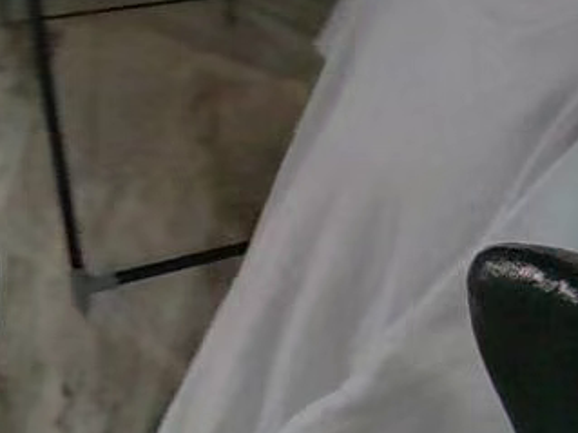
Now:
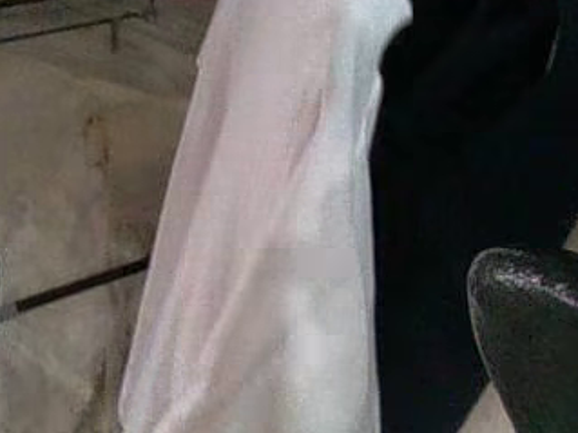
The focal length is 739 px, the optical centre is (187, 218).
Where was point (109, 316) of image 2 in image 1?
[207, 297]
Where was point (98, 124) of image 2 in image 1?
[208, 100]
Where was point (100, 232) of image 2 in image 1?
[204, 211]
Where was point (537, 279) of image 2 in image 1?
on the gripper
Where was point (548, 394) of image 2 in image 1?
on the gripper
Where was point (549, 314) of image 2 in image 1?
on the gripper
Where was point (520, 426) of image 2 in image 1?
on the gripper
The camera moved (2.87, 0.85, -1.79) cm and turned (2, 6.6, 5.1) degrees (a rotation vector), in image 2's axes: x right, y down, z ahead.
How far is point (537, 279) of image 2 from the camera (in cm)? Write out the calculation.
Same point in image 1: it moves with the camera, so can't triangulate
Depth by eye ≈ 8.7 cm
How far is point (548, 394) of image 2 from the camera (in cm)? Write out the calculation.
Same point in image 1: it moves with the camera, so can't triangulate
Depth by eye ≈ 8.2 cm
